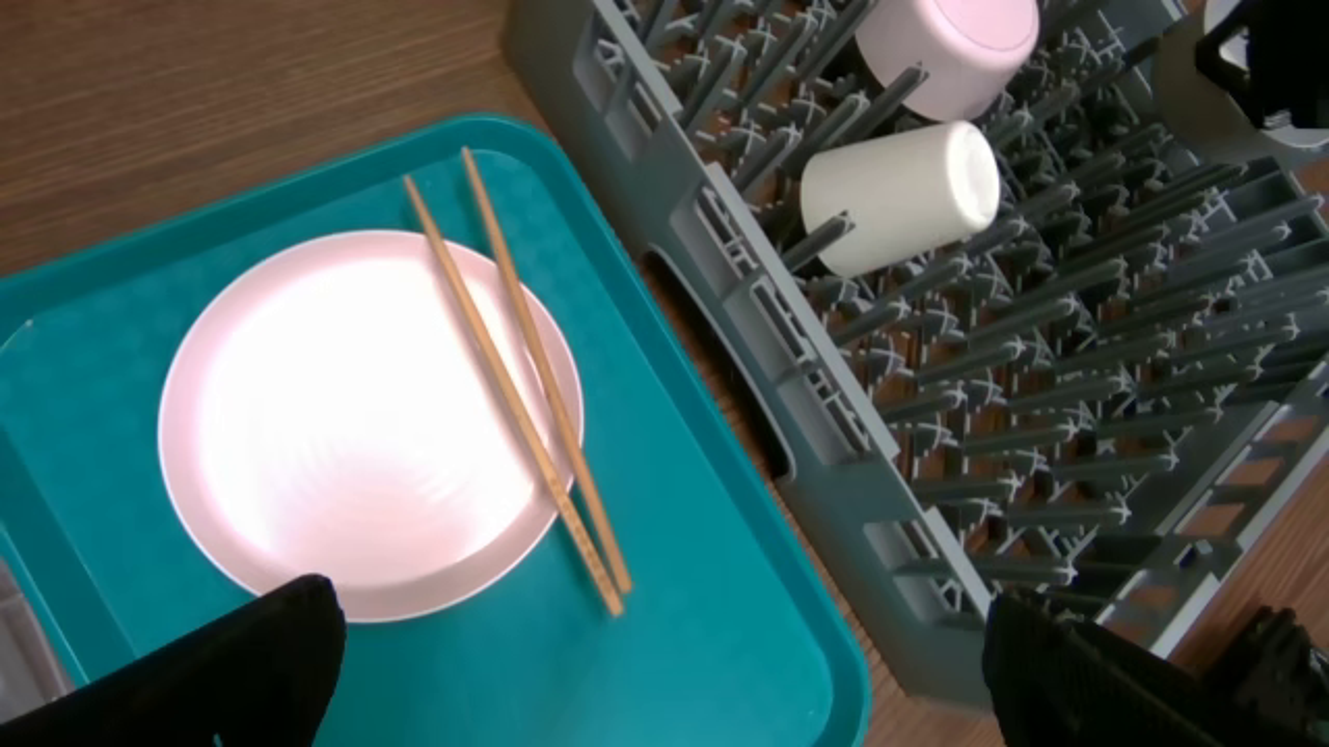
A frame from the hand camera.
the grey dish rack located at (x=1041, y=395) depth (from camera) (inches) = 17.0
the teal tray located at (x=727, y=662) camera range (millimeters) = 363
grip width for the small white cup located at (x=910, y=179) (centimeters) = 6.4
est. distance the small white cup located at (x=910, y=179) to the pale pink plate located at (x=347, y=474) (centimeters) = 31.1
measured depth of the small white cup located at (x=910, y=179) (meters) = 0.338
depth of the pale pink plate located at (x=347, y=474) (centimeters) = 32.0
